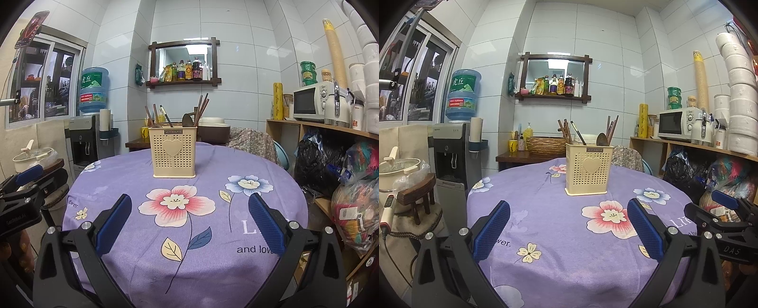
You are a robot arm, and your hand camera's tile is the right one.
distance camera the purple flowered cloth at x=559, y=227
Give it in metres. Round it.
Roughly 0.28 metres.
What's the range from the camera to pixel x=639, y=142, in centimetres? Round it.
Roughly 156 centimetres.
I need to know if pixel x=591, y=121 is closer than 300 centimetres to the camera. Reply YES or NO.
YES.
